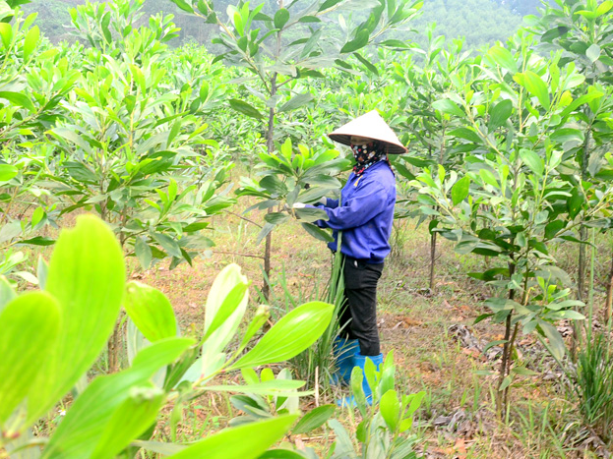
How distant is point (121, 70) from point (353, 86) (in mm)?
3444

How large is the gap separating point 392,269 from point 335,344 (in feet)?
7.56

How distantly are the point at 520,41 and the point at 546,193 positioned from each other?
2567 millimetres

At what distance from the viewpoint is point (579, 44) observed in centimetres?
304

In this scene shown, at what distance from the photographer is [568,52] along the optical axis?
133 inches

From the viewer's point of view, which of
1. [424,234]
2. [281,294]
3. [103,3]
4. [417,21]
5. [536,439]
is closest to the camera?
[536,439]

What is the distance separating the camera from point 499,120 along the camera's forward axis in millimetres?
2400

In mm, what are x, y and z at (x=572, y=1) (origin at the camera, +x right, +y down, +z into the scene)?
(1770, -1520, 3194)

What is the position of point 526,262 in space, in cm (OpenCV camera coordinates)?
(107, 16, 234)

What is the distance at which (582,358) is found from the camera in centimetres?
251

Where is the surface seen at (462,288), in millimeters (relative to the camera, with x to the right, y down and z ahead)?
(1669, 630, 5123)

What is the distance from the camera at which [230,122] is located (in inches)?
391

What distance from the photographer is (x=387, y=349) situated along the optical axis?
12.6 feet

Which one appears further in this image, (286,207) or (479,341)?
(479,341)

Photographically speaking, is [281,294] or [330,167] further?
[281,294]

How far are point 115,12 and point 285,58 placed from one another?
152 cm

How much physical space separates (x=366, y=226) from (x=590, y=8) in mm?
1983

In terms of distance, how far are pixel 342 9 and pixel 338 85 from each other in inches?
340

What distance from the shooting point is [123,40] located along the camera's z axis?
3303 mm

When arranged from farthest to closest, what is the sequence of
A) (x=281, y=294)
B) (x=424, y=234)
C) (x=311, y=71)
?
(x=424, y=234) → (x=281, y=294) → (x=311, y=71)

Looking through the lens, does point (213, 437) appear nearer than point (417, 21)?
Yes

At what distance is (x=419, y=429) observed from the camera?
244cm

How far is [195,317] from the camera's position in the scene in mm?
4211
